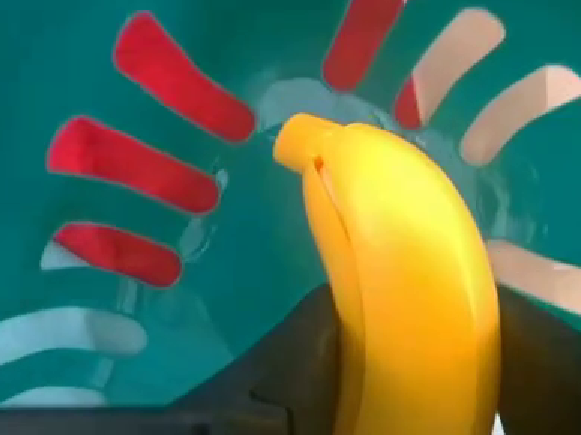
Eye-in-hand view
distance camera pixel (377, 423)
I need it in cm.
8.7 cm

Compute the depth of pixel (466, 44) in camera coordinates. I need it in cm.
13.2 cm

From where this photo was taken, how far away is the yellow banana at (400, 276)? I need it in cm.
8.7 cm

